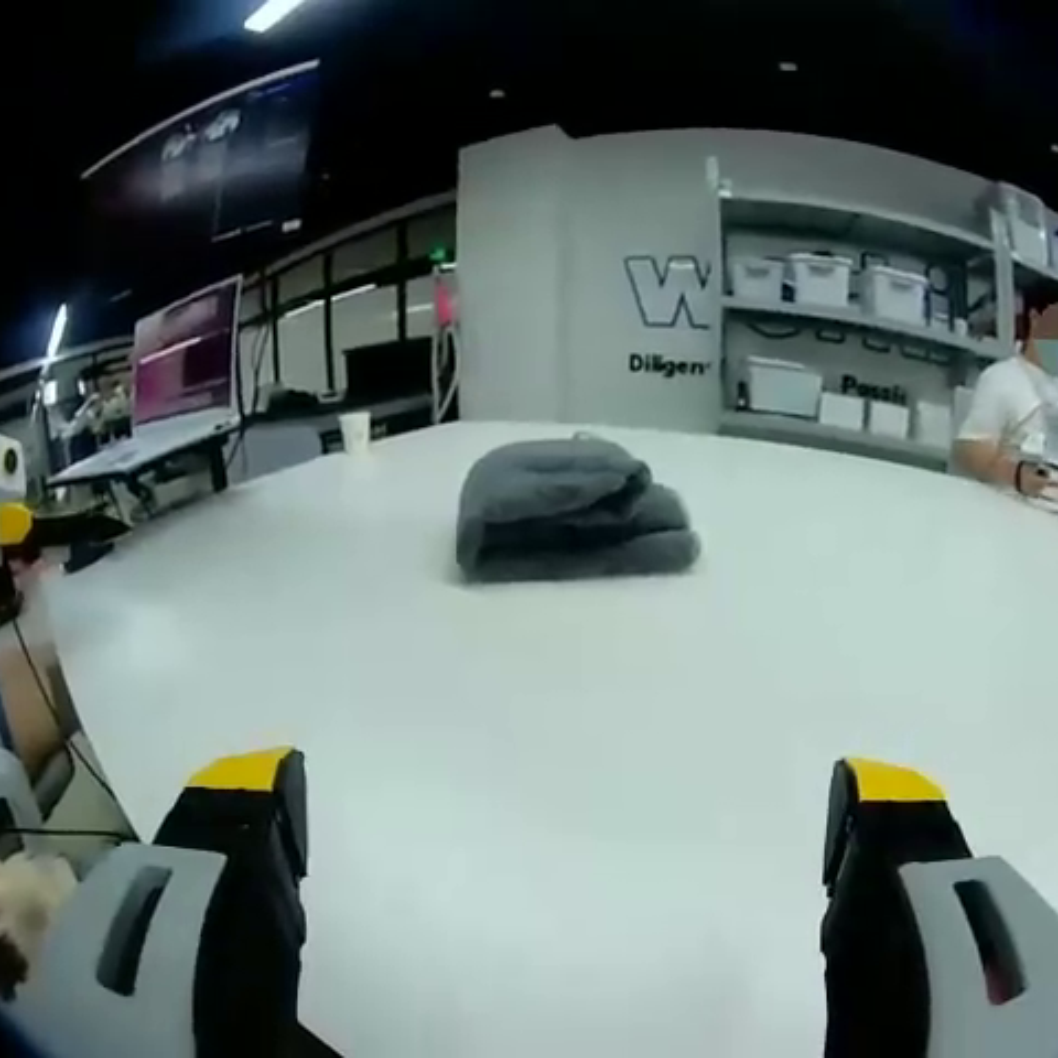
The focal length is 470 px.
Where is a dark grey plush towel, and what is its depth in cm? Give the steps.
Position in the image: (574, 508)
Edge pixels: (458, 516), (680, 500)
Span in the image = sqrt((680 - 458)^2 + (516 - 500)^2) = 223 px
True span: about 18.6 cm
Distance from the camera = focal length * true span / span in the image = 470 * 18.6 / 223 = 39.2 cm
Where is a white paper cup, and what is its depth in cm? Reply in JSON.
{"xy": [358, 419], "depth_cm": 91.9}
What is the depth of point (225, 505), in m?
0.628
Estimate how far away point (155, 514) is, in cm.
61.1
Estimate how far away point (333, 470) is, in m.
0.800
